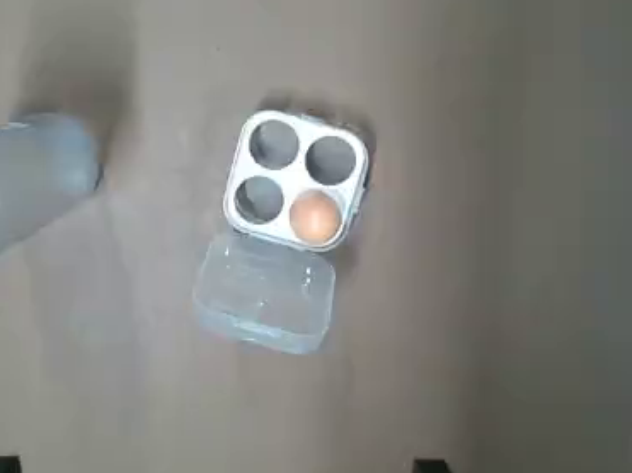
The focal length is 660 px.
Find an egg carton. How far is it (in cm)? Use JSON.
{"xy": [290, 155], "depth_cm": 53.8}
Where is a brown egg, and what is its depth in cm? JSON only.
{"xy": [316, 215], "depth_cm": 51.7}
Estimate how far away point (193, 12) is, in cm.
53.4
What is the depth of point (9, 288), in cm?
60.9
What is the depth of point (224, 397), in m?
0.620
